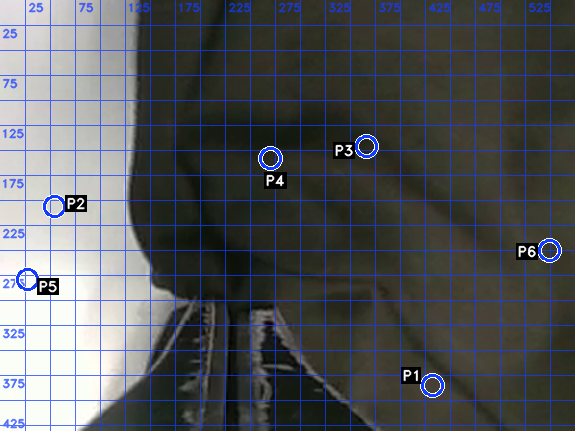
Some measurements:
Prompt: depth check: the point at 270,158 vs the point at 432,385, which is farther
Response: The point at 432,385

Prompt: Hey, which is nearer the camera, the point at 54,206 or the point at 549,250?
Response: The point at 54,206

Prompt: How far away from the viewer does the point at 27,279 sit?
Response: 15.4 cm

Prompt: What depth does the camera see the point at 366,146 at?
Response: 16.5 cm

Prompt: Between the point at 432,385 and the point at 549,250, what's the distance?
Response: 3.9 cm

